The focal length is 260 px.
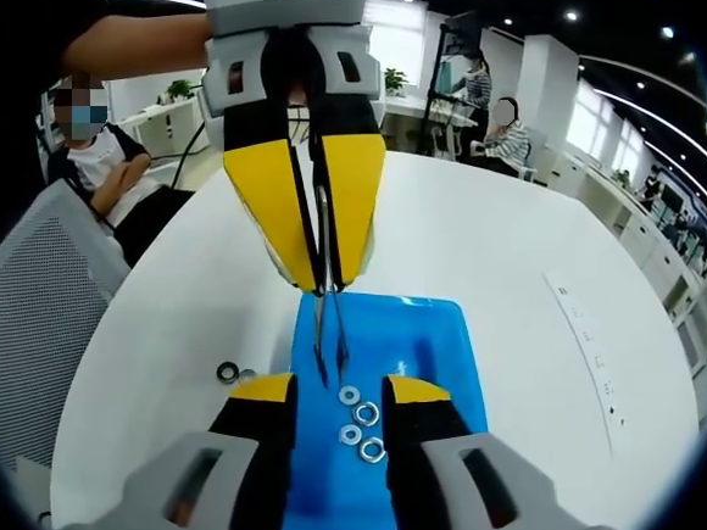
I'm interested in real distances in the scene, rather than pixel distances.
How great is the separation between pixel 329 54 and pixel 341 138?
0.055 meters

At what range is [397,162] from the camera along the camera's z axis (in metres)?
0.569

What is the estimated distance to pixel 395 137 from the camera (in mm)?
2699

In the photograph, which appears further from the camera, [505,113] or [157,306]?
[505,113]

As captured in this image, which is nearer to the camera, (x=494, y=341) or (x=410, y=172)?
(x=494, y=341)

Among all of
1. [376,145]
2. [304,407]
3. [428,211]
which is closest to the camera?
[376,145]

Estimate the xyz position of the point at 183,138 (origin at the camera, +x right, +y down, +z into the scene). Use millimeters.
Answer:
(-2178, -1635, 2489)

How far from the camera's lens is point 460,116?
1.743m

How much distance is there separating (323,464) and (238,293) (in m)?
0.178

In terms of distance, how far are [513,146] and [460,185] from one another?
1.689m

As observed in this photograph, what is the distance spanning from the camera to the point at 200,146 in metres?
2.653

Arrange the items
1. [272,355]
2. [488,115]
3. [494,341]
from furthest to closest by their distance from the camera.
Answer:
[488,115] > [494,341] > [272,355]

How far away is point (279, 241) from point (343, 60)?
0.281 ft

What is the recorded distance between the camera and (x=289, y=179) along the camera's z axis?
69mm

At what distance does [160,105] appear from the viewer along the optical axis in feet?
7.224

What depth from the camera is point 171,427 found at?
12.9cm

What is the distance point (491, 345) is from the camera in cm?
22.4

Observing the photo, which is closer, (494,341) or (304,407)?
(304,407)

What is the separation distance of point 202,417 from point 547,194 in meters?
0.944

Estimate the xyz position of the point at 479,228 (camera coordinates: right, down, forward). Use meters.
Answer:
(0.209, -0.059, 0.387)

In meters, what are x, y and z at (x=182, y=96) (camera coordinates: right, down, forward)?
(-2.308, -2.294, 2.357)

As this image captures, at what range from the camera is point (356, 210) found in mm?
73

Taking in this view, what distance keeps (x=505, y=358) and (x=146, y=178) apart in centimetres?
108.8
